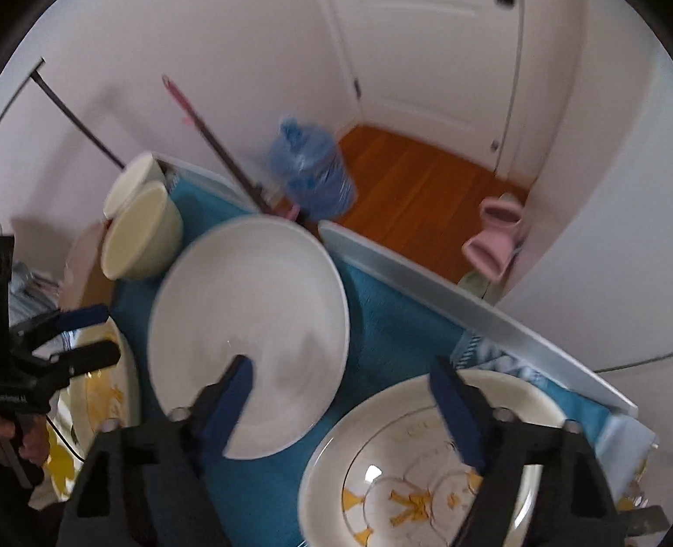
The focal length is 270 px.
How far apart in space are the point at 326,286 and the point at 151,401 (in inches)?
8.79

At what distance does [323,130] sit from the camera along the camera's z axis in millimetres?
844

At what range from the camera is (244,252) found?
203 millimetres

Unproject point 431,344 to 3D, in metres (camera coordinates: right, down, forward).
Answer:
(0.059, 0.043, 0.153)

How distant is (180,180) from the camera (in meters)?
0.304

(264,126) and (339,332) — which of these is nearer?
(339,332)

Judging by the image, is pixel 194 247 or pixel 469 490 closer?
pixel 469 490

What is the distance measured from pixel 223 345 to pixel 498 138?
117.3 centimetres

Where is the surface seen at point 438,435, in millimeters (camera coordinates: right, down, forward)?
(58, 92, 124)

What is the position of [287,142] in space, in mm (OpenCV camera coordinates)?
(-168, -447, 827)

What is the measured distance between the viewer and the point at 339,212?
3.492ft

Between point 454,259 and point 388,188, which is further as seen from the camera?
point 388,188

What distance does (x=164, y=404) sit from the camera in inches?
6.32

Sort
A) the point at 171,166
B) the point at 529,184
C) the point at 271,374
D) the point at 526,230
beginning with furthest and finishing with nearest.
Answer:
the point at 529,184
the point at 526,230
the point at 171,166
the point at 271,374

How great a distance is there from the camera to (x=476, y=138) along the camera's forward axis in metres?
0.939

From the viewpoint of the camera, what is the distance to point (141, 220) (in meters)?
0.255

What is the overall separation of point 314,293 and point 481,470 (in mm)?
139

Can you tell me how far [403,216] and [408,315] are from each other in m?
0.934

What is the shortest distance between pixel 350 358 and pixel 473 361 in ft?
0.254

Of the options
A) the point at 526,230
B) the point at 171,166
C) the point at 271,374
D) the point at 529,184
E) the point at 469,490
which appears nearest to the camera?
the point at 469,490

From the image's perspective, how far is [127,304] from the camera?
0.868ft

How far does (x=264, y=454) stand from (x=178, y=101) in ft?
2.181

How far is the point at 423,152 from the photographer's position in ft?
3.731
